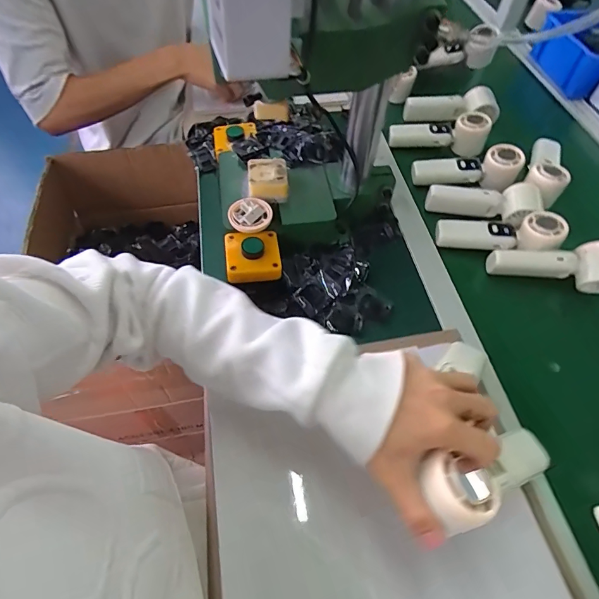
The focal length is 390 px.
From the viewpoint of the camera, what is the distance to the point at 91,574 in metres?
0.226

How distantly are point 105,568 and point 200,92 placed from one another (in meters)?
0.744

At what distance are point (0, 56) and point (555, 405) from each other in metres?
1.064

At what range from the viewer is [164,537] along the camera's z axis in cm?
30.1

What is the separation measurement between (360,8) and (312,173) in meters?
0.229

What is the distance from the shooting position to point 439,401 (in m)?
0.301

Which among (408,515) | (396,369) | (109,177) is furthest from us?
(109,177)

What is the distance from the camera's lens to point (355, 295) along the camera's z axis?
0.516 metres

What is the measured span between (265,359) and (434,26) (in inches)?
14.41

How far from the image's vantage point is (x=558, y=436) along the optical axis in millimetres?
584

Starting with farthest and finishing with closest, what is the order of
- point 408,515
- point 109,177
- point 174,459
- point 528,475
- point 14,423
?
point 109,177
point 174,459
point 528,475
point 408,515
point 14,423

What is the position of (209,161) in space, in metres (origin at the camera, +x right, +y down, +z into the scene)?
(-0.153, -0.233, 0.658)

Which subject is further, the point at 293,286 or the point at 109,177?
the point at 109,177

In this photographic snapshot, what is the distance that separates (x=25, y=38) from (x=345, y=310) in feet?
2.250

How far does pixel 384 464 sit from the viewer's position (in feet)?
0.955

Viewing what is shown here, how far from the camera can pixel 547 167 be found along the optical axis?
60.1 centimetres

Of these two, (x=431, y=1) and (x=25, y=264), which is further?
(x=431, y=1)

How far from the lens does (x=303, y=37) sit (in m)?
0.339

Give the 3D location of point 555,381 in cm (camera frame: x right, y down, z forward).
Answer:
(38.1, 12.2, 58.7)

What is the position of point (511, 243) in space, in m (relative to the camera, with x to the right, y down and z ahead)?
(0.297, -0.079, 0.551)

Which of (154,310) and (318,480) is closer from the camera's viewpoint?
(154,310)

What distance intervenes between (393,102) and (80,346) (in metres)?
0.705

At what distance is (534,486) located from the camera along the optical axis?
43.5 centimetres
